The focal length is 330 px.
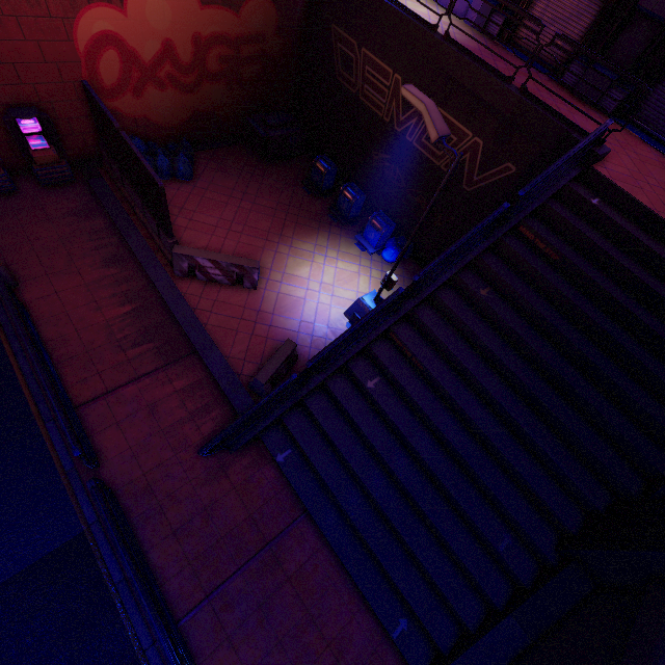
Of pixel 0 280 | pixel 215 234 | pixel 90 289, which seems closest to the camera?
pixel 0 280

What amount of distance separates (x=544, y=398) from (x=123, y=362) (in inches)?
400

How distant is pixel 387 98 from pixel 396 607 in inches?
584

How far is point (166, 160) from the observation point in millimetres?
11859

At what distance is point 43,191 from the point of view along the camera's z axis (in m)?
10.6

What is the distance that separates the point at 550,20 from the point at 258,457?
16.8 meters

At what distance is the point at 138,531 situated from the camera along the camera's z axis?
6832 millimetres

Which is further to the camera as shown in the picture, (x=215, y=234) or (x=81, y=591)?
(x=215, y=234)

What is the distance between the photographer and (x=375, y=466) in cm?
787

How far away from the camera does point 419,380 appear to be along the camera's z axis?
8102 millimetres

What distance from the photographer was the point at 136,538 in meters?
6.77

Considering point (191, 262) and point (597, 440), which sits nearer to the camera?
point (597, 440)

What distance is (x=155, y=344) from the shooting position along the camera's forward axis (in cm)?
897

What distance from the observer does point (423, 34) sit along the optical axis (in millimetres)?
9875

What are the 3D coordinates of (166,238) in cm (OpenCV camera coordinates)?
(-479, -272, 962)

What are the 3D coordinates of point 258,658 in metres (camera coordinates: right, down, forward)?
(-1.41, 6.17, 6.30)

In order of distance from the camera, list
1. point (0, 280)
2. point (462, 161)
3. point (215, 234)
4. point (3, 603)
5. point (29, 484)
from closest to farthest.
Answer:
point (3, 603)
point (29, 484)
point (0, 280)
point (462, 161)
point (215, 234)

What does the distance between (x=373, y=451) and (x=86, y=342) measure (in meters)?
7.76

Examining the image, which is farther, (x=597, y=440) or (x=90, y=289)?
(x=90, y=289)

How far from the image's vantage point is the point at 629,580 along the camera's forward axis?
5.75 m

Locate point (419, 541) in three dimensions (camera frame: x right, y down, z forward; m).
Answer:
(1.89, 4.56, 7.25)

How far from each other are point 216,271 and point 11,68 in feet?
24.6

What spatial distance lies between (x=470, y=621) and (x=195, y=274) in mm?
10990
